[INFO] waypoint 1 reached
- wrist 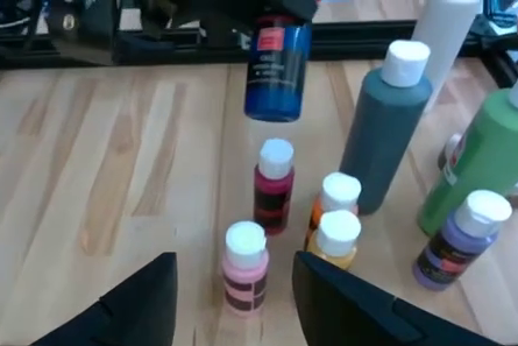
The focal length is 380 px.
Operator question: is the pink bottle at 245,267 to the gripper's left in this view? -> no
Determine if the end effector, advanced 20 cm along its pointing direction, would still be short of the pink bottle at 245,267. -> no
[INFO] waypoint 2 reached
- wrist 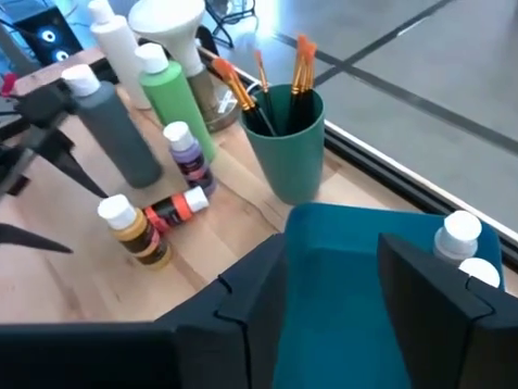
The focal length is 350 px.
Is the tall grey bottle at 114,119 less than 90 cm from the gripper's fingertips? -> yes
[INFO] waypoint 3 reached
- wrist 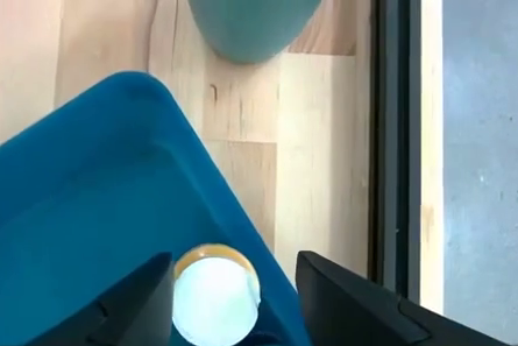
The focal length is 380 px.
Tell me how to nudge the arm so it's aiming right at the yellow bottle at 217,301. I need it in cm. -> 0.8 to the left, 0.9 down
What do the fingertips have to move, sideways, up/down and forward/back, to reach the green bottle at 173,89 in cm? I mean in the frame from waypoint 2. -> 15.9 to the left, 2.3 up, 31.1 forward
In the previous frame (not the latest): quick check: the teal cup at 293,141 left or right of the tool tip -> left
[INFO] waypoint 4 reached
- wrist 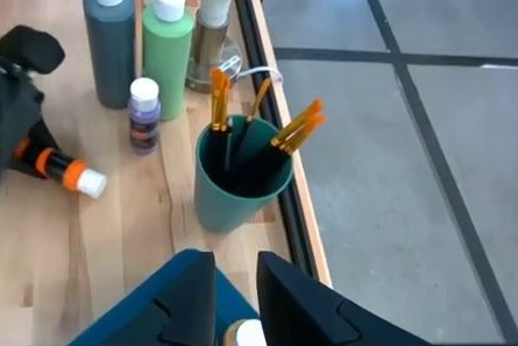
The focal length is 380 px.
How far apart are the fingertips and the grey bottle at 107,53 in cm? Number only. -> 35.4
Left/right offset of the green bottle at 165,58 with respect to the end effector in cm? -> 5.3 to the left
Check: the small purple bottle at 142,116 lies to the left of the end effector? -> yes
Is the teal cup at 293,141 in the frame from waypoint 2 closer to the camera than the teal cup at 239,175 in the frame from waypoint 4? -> yes
